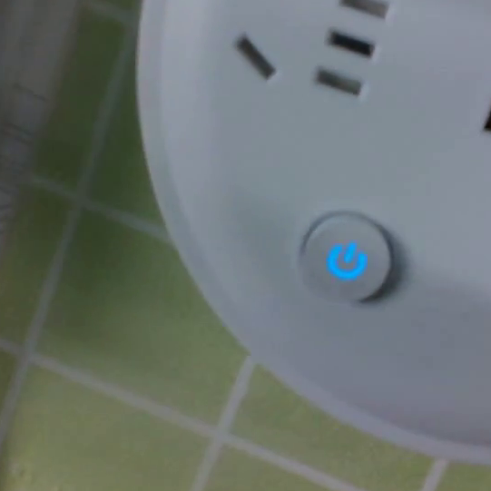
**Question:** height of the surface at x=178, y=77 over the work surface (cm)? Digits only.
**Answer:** 3.0

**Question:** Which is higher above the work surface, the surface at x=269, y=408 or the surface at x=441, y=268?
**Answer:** surface at x=441, y=268

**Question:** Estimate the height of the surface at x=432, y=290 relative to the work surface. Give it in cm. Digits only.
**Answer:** 3.2

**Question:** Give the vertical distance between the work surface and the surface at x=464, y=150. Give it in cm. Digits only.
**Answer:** 3.2

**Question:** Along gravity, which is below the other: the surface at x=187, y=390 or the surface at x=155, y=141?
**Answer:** surface at x=187, y=390

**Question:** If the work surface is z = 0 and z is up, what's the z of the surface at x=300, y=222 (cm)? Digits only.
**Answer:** 3.2

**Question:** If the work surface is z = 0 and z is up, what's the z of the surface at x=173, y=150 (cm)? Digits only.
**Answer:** 3.0

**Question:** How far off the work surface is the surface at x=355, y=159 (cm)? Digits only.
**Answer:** 3.2

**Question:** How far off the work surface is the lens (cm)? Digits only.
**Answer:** 16.9

